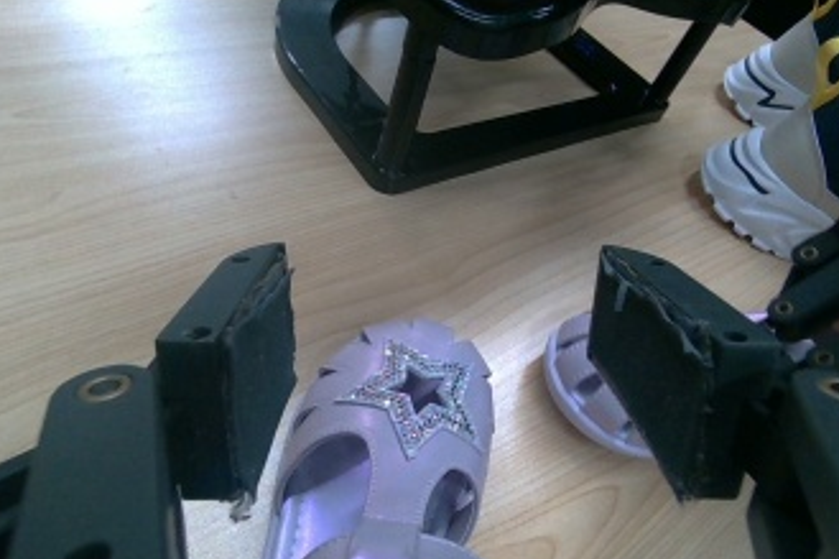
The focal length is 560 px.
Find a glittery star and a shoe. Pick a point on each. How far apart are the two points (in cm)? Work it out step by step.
Glittery star: at (416, 386), depth ≈ 18.0 cm
Shoe: at (386, 450), depth ≈ 15.9 cm
Gap in the image plane ≈ 1.7 cm
Depth gap = 18.0 - 15.9 = 2.1 cm
Total distance = √(gap in the image plane² + depth gap²) = √(1.7² + 2.1²) = 2.7 cm
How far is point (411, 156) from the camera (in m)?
0.307
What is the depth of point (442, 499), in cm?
17.3
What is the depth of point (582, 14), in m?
0.262
